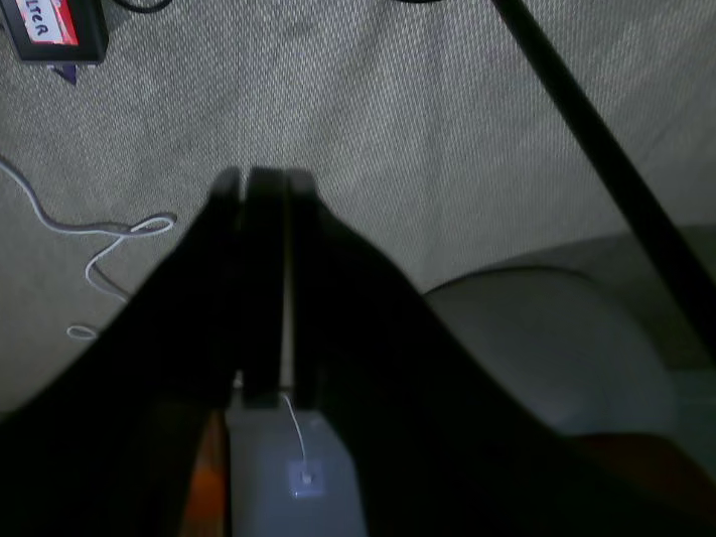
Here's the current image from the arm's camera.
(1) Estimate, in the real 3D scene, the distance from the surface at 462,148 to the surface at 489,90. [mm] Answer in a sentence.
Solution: It's about 84 mm.
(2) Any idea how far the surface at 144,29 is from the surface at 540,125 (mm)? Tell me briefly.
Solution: Around 470 mm, point to point.
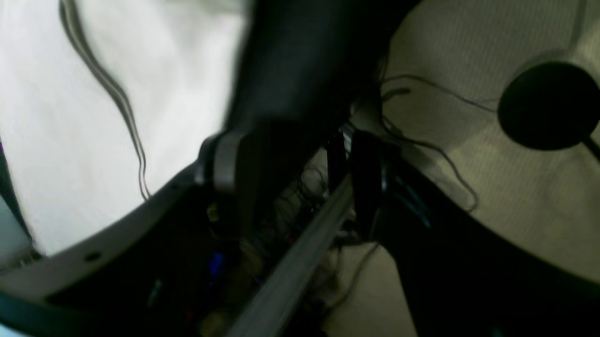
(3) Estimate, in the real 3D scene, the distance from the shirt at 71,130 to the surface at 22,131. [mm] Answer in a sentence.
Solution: It's about 139 mm.
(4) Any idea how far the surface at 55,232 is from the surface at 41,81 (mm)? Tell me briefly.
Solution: Around 336 mm, point to point.
